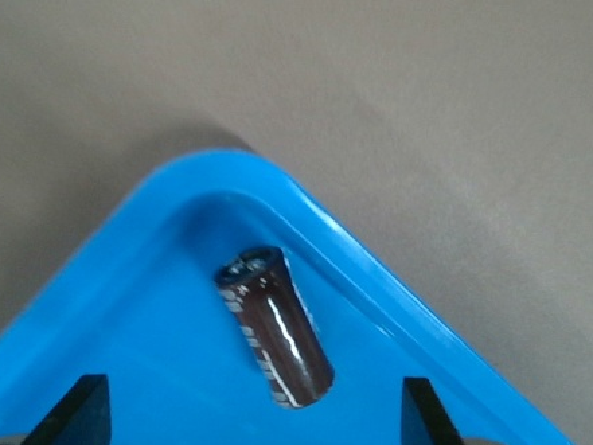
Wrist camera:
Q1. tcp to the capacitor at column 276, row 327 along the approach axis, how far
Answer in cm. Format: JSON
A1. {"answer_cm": 3.8}

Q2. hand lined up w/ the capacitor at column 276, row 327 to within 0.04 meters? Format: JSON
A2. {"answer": true}

